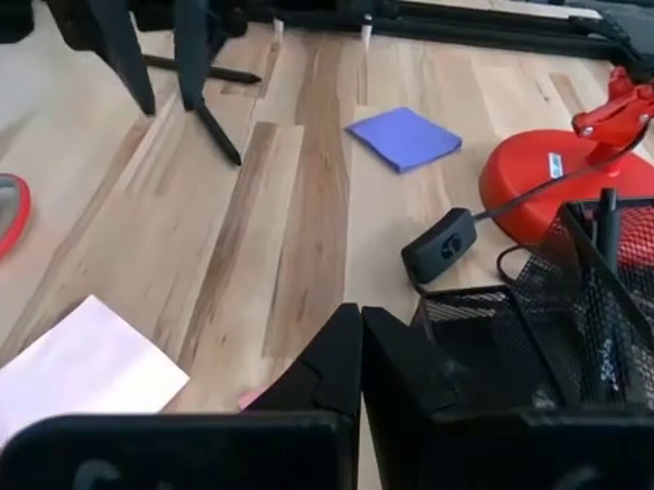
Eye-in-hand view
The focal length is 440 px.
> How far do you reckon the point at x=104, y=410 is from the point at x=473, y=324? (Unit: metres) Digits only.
0.198
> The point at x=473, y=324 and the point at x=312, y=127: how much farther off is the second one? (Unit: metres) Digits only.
0.150
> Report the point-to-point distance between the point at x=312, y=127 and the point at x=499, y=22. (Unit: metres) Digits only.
0.346
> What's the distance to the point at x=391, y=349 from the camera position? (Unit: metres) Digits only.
0.079
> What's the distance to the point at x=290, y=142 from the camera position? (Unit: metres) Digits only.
0.383
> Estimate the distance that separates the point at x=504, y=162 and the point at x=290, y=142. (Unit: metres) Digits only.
0.176
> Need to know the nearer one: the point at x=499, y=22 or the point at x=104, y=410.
point at x=104, y=410
